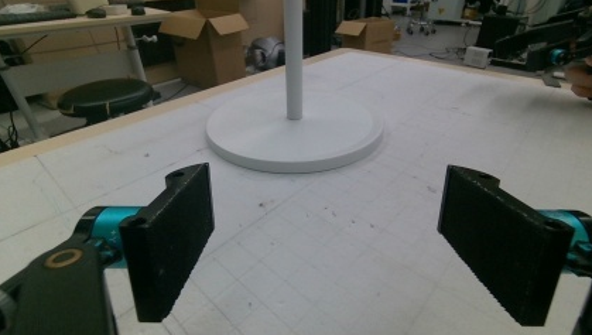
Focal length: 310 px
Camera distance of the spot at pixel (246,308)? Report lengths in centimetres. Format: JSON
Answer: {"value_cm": 17}
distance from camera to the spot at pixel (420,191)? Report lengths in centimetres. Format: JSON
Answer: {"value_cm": 26}
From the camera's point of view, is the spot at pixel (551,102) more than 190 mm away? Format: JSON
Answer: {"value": true}
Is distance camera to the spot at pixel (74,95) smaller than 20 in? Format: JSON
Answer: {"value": false}
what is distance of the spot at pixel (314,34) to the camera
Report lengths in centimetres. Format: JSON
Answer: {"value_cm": 295}
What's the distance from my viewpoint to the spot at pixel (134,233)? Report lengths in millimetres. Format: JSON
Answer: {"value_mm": 64}
